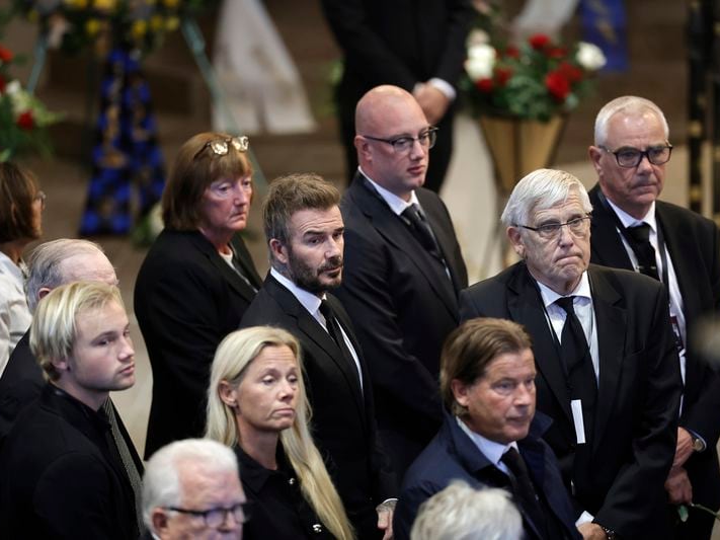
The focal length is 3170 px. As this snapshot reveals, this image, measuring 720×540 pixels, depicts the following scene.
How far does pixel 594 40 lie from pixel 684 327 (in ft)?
50.5

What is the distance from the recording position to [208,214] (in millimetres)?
10377

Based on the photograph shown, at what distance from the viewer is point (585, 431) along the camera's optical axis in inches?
353

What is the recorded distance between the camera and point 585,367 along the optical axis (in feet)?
29.5

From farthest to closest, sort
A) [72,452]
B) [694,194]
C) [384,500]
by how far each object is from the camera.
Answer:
[694,194] → [384,500] → [72,452]

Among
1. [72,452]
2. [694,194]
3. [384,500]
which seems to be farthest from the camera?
[694,194]

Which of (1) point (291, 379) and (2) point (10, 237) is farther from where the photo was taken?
(2) point (10, 237)

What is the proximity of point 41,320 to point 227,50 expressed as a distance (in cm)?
1552

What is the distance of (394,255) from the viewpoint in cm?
1013

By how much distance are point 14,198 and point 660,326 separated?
2229mm

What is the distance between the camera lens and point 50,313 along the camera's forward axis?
319 inches

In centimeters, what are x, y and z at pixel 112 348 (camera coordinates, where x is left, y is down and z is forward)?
(63, 20, 812)

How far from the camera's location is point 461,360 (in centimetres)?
810

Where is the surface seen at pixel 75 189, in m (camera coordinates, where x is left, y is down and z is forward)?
(2.00, -0.56, 22.27)

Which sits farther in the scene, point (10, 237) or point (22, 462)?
point (10, 237)

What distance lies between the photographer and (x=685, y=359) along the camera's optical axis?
993 cm

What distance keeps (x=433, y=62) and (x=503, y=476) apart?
6.62m

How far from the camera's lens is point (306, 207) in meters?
9.14

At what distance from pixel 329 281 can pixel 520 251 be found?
568mm

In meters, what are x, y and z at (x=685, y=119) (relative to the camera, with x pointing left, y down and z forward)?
(-2.46, -1.14, 23.94)

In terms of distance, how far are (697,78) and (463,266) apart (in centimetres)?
558

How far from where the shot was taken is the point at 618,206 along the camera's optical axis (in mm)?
10005

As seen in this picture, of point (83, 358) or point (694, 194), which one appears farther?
point (694, 194)
